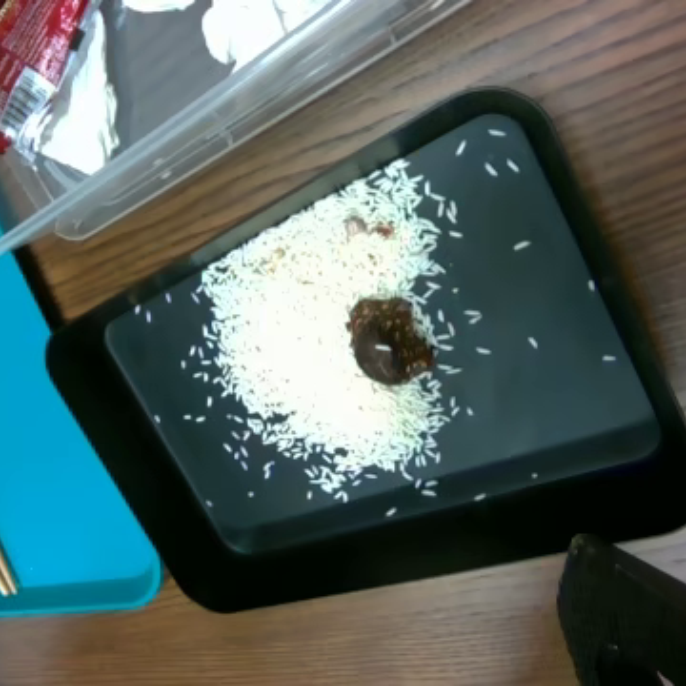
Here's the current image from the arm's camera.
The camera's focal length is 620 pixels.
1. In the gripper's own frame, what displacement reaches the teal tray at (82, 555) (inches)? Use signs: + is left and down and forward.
5.1, 10.1, 10.6
